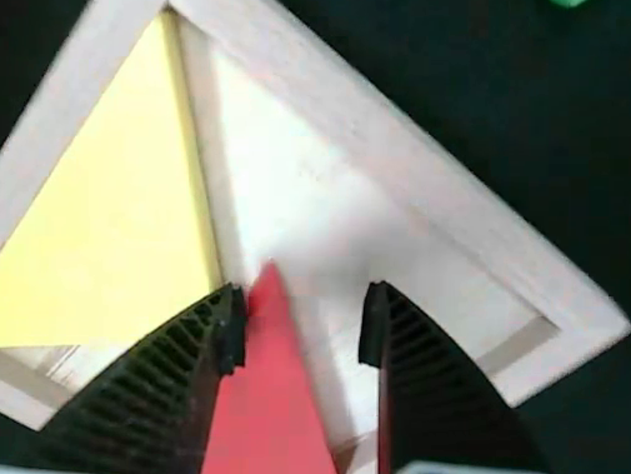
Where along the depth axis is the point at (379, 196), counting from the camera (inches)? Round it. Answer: 5 inches.
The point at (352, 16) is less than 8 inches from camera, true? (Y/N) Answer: Y.
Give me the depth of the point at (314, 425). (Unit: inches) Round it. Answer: 6 inches.
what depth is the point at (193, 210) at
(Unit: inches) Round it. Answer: 5 inches.
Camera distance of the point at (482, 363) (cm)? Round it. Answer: 14 centimeters.
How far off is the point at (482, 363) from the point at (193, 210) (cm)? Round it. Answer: 8 centimeters.
